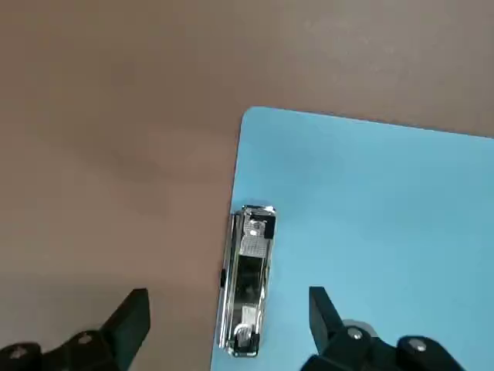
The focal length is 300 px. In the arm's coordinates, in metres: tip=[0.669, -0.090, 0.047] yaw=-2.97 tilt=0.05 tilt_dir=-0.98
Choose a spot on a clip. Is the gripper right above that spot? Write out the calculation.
Clip: at (249, 280)
Spot straight below the gripper: (235, 268)
Gap right in the picture ≈ 0.009 m
Gap up in the picture ≈ -0.008 m
Picture right, in the arm's axes = (cos(yaw), sin(yaw)) = (cos(-2.97), sin(-2.97)) = (-0.985, -0.171)
Picture up, in the arm's axes = (-sin(yaw), cos(yaw)) = (0.171, -0.985)
Move = gap right × picture right + gap up × picture up = 0.009 × (-0.985, -0.171) + (-0.008) × (0.171, -0.985) = (-0.010, 0.006) m
New position = tip + move = (0.669, -0.090) + (-0.010, 0.006) = (0.659, -0.084) m
Distance to move = √((-0.010)² + 0.006²) = 0.012 m
Lined up (within 0.02 m)? 0.012 < 0.02, so yes
